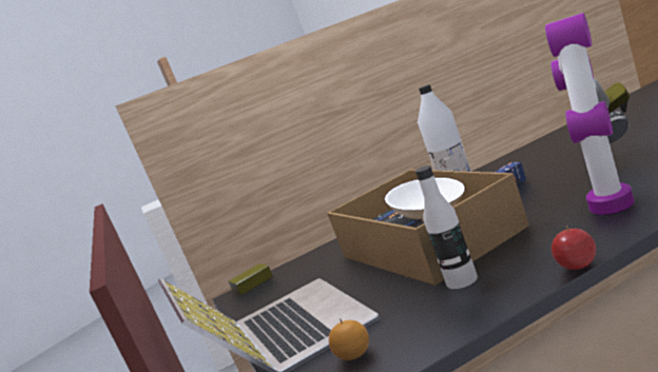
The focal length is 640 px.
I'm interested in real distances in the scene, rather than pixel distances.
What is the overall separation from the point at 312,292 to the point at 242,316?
0.588 ft

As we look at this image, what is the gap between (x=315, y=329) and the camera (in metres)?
1.201

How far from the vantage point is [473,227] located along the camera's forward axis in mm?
1248

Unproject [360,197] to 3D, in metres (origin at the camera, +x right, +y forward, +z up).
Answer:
(0.077, 1.559, -0.029)

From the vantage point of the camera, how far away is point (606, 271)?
3.458 ft

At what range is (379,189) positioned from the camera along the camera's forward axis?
1.582 m

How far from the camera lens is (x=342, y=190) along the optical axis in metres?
1.901

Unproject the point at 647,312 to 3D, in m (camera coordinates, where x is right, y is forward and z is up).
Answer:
(1.066, 2.073, -0.423)

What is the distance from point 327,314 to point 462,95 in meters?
1.025

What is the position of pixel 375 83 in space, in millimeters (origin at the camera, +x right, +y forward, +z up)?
(141, 1903, 306)

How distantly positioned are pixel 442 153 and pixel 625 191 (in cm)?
46.0

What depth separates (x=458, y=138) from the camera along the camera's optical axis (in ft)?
5.087

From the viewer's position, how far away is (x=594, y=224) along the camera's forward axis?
1.199 meters

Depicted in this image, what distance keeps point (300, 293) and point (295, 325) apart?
0.514 feet

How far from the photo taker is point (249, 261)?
71.99 inches

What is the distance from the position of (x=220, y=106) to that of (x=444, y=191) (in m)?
0.690

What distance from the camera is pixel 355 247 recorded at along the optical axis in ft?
4.808
